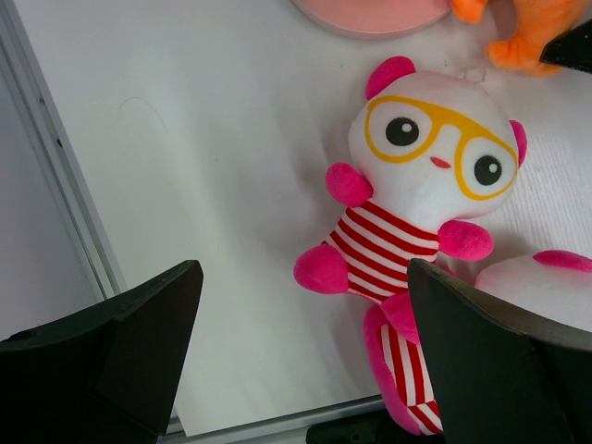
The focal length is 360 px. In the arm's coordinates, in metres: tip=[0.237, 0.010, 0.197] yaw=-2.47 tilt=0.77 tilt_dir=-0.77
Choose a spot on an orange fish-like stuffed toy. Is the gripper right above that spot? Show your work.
Orange fish-like stuffed toy: at (543, 18)
Spot straight below the gripper: (332, 222)
Gap right in the picture: about 0.145 m
Gap up in the picture: about 0.144 m
Picture right, in the arm's axes = (cos(yaw), sin(yaw)) = (cos(-2.47), sin(-2.47)) = (-0.783, -0.622)
Picture up, in the arm's axes = (-sin(yaw), cos(yaw)) = (0.622, -0.783)
Move = gap right * picture right + gap up * picture up = 0.145 * (-0.783, -0.622) + 0.144 * (0.622, -0.783) = (-0.024, -0.203) m
New position = tip + move = (0.237, 0.010) + (-0.024, -0.203) = (0.213, -0.193) m
Distance to move = sqrt((-0.024)^2 + (-0.203)^2) = 0.204 m
Lined up (within 0.02 m)? 0.204 >= 0.02, so no
